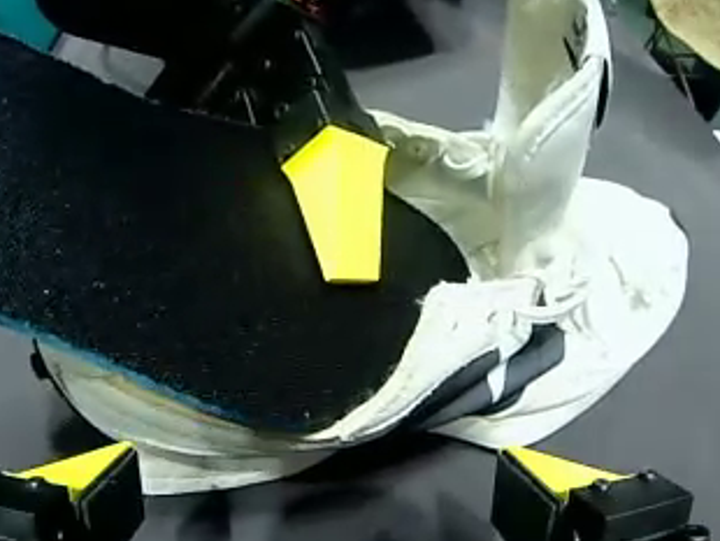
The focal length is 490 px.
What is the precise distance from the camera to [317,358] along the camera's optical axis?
113 mm

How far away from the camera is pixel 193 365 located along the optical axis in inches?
3.51

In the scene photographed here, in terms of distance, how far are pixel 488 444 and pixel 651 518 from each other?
13.6cm

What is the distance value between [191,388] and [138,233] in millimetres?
32

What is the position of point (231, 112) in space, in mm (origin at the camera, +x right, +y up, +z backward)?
(-44, 54, -158)

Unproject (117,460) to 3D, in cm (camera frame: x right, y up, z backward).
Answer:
(-5.5, -4.4, -9.7)

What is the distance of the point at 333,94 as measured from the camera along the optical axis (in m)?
0.13

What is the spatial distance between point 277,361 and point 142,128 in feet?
0.20

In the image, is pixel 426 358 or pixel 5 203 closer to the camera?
pixel 5 203

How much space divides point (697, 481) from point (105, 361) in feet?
0.87

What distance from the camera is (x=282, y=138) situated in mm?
131

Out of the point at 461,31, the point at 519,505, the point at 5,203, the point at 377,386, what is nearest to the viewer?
the point at 5,203

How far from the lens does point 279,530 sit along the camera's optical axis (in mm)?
172

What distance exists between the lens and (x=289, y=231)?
0.12 meters

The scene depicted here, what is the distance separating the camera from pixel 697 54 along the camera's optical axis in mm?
1558

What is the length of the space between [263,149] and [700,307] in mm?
277

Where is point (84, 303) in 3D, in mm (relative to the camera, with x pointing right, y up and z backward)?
(-48, -6, -76)

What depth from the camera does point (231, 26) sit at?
0.15 m

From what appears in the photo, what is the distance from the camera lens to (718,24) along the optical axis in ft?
4.83

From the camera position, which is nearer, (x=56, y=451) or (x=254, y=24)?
(x=254, y=24)

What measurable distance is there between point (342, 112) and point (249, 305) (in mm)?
59

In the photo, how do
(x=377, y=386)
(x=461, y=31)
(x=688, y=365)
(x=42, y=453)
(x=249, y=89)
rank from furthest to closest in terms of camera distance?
1. (x=461, y=31)
2. (x=688, y=365)
3. (x=42, y=453)
4. (x=249, y=89)
5. (x=377, y=386)

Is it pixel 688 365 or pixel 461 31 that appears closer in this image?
pixel 688 365
